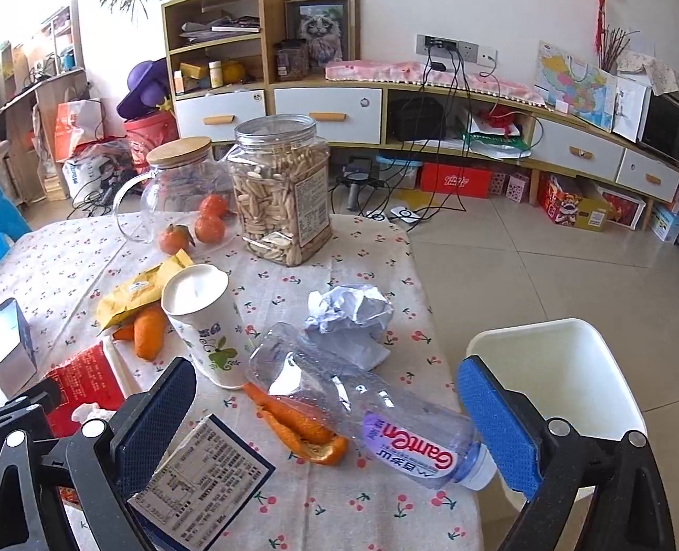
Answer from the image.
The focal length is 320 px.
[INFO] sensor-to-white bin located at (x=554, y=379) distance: 39.8 centimetres
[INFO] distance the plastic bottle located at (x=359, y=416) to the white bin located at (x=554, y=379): 39.7 centimetres
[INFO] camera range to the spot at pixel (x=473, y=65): 100.3 centimetres
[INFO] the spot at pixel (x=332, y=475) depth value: 19.0 centimetres
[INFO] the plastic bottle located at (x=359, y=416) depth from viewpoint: 17.2 centimetres
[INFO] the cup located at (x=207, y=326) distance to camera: 20.3 centimetres
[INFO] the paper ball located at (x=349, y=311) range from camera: 20.7 centimetres
